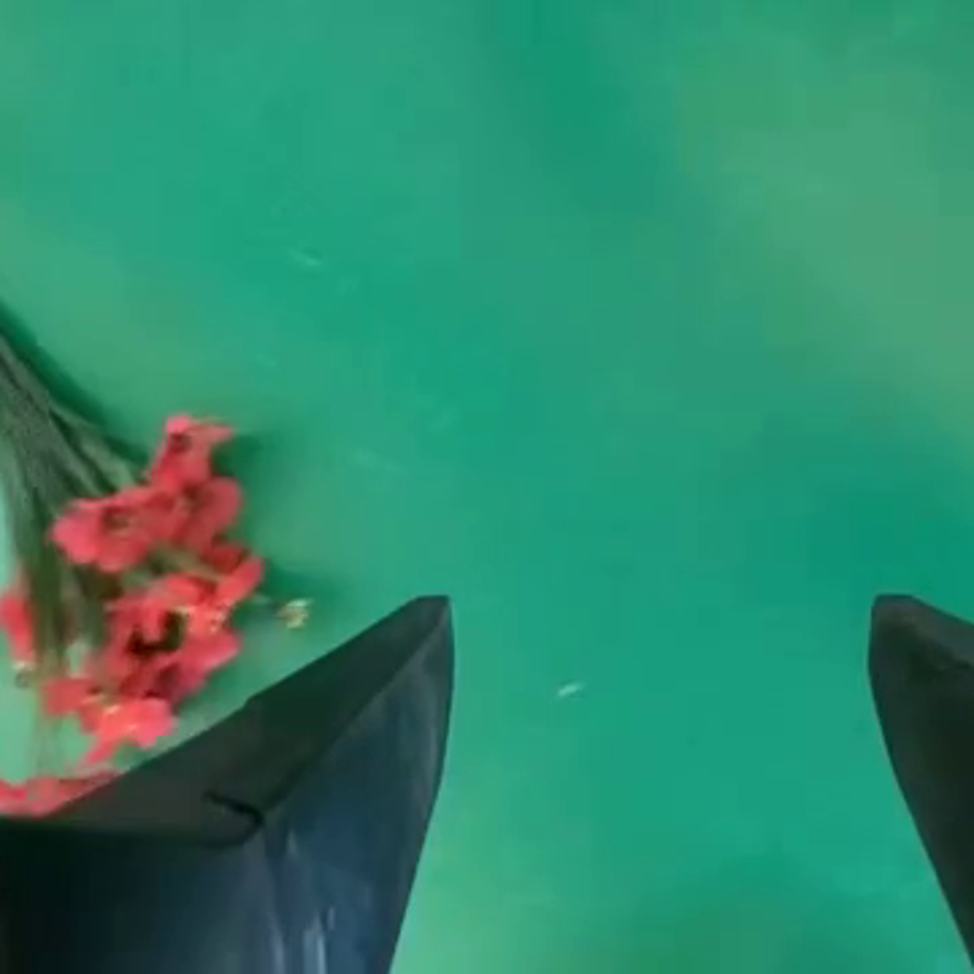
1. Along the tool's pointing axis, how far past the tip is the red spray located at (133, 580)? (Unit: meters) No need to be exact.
0.17 m
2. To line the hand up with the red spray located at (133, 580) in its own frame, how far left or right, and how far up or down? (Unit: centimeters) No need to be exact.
left: 17 cm / down: 8 cm
